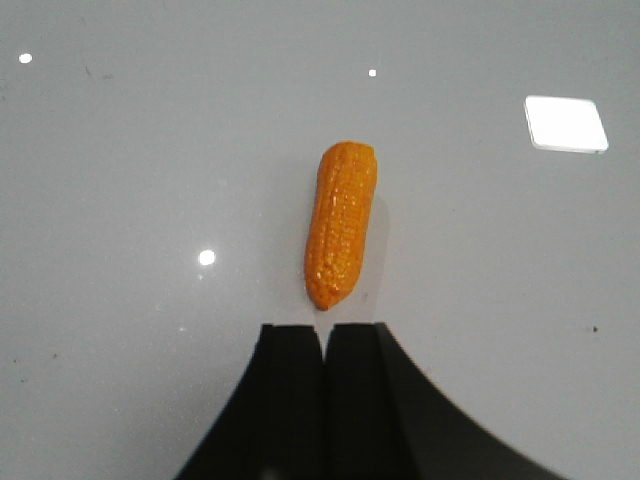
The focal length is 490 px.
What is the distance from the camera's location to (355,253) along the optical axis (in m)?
0.320

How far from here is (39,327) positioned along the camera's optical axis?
1.044ft

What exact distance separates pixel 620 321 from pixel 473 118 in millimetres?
207

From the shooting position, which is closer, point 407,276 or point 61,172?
point 407,276

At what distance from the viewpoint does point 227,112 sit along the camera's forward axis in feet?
1.451

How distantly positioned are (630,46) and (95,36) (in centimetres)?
55.2

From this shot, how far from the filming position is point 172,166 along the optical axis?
1.321 feet

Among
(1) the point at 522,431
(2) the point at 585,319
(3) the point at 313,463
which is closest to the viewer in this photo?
(3) the point at 313,463

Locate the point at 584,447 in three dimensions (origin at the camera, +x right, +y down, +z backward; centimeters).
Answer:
(15.4, 12.6, -28.5)

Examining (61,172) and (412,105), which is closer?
(61,172)

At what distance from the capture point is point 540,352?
31.8cm

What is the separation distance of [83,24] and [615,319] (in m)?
0.549

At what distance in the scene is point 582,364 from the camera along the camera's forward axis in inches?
12.36

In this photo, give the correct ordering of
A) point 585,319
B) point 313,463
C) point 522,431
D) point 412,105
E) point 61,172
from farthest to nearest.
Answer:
point 412,105
point 61,172
point 585,319
point 522,431
point 313,463

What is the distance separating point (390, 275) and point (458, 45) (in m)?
0.291

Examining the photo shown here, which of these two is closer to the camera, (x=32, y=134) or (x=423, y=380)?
(x=423, y=380)

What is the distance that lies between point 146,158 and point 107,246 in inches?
3.44

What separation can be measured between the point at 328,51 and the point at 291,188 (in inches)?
7.26

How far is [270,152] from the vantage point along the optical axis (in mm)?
415

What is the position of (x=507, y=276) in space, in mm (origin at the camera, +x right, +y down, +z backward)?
(135, 34, -351)

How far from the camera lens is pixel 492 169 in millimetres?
410

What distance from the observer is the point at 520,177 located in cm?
40.6

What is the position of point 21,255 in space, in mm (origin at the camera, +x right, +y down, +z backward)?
(-207, 19, -349)
